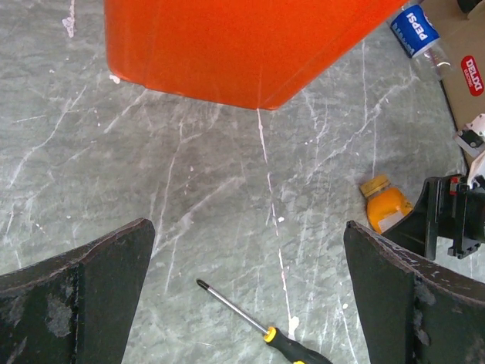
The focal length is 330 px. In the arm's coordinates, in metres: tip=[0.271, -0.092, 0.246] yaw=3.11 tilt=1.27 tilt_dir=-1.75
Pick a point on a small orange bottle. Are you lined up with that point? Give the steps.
Small orange bottle: pixel (390, 207)
Spot straight below the gripper: (158, 272)
Error right in the picture ~ 0.299 m
Error up in the picture ~ 0.099 m
Picture right, in the arm's axes = (cos(yaw), sin(yaw)) = (cos(3.11), sin(3.11)) = (-1.000, 0.032)
Picture up, in the arm's axes = (-sin(yaw), cos(yaw)) = (-0.032, -1.000)
Move = error right * picture right + error up * picture up = 0.299 * (-1.000, 0.032) + 0.099 * (-0.032, -1.000) = (-0.302, -0.089) m
New position = tip + move = (0.271, -0.092) + (-0.302, -0.089) = (-0.031, -0.181) m
Distance to move = sqrt((-0.302)**2 + (-0.089)**2) = 0.315 m
Lined up (within 0.02 m)? 0.315 >= 0.02, so no
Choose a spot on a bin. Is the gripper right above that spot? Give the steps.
Bin: pixel (234, 53)
Spot straight below the gripper: (158, 272)
Error right in the picture ~ 0.029 m
Error up in the picture ~ 0.198 m
Picture right, in the arm's axes = (cos(yaw), sin(yaw)) = (cos(3.11), sin(3.11)) = (-1.000, 0.032)
Picture up, in the arm's axes = (-sin(yaw), cos(yaw)) = (-0.032, -1.000)
Move = error right * picture right + error up * picture up = 0.029 * (-1.000, 0.032) + 0.198 * (-0.032, -1.000) = (-0.035, -0.197) m
New position = tip + move = (0.271, -0.092) + (-0.035, -0.197) = (0.236, -0.289) m
Distance to move = sqrt((-0.035)**2 + (-0.197)**2) = 0.200 m
Lined up (within 0.02 m)? 0.200 >= 0.02, so no
